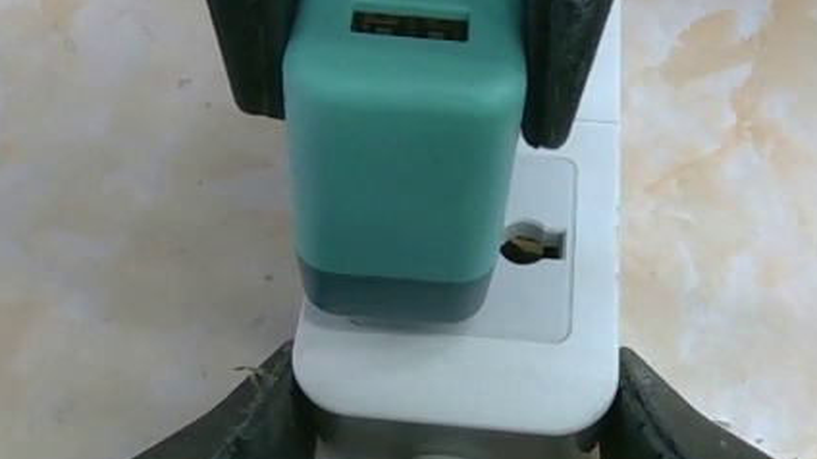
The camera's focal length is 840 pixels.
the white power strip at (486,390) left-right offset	Right: 0.4 cm.
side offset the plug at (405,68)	Left: 0.5 cm.
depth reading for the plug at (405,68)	8.4 cm.
